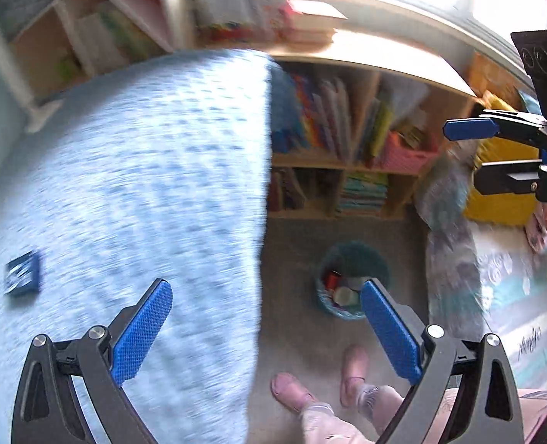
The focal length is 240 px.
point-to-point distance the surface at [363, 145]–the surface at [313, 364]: 80.5 centimeters
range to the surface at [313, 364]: 79.8 centimeters
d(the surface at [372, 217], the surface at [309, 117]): 61.4 centimeters
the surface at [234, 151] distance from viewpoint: 24.8 centimeters
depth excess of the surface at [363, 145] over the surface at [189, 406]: 50.3 centimeters
